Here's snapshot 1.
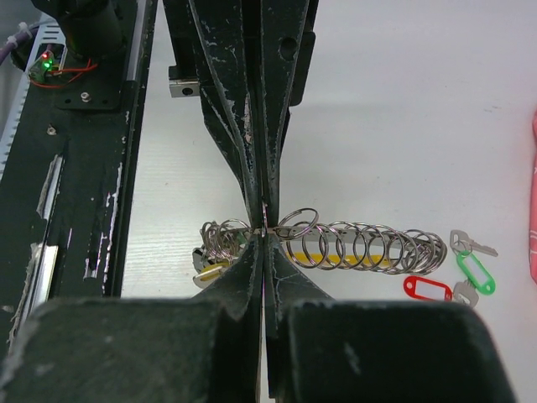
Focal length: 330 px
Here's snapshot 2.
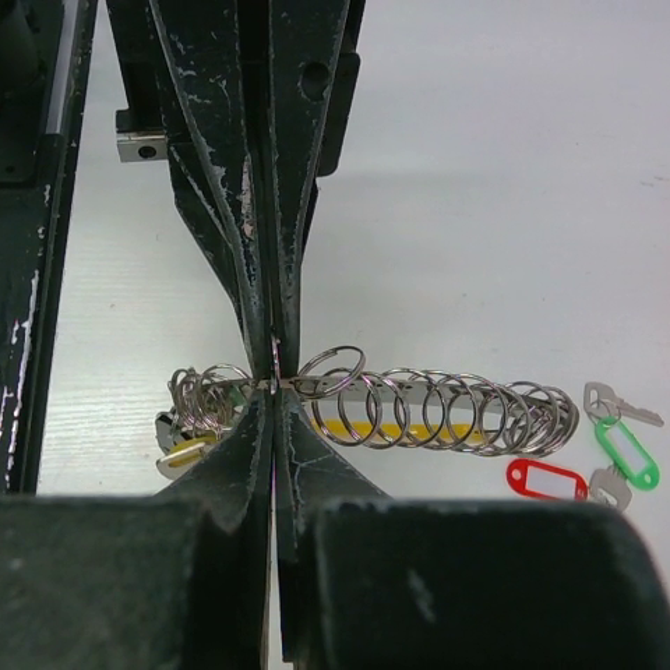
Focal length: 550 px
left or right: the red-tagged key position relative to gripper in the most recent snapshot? right
